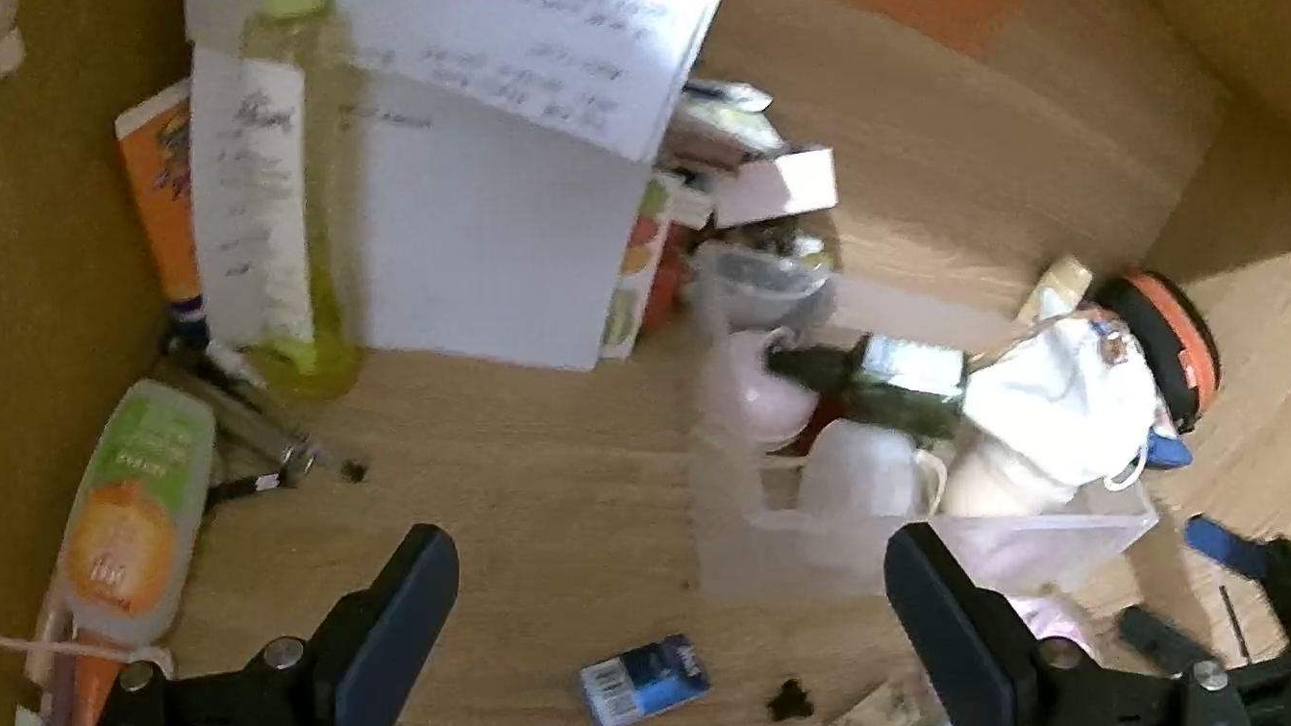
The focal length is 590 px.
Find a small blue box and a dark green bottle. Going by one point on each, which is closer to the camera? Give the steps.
Small blue box: pixel (649, 680), depth ≈ 19.5 cm
Dark green bottle: pixel (900, 385), depth ≈ 24.0 cm
Depths: 19.5 < 24.0
Closer to the camera: small blue box
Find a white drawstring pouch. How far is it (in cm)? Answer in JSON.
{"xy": [1070, 397], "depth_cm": 23.3}
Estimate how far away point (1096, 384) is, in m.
0.230
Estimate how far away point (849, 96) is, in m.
0.349
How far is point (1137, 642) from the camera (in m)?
0.157
